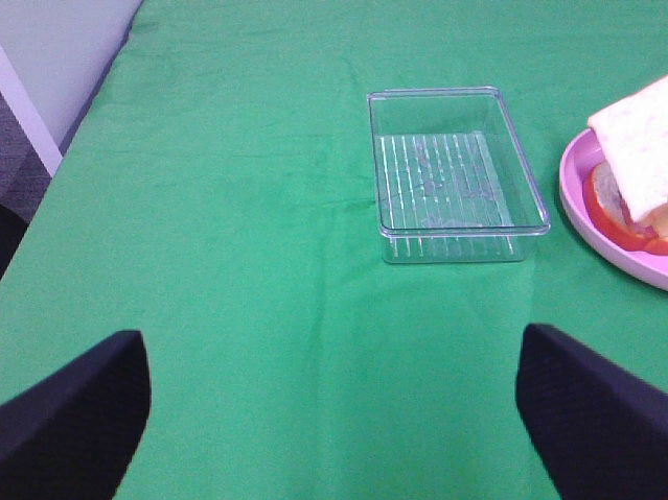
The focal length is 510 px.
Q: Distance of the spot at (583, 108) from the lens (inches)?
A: 22.5 in.
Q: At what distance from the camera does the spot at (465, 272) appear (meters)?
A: 0.436 m.
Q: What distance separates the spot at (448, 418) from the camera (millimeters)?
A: 362 mm.
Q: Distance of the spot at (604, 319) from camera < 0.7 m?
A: Yes.
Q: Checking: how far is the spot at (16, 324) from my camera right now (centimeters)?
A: 41.3 cm.
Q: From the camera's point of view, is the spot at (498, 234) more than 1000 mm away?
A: No.
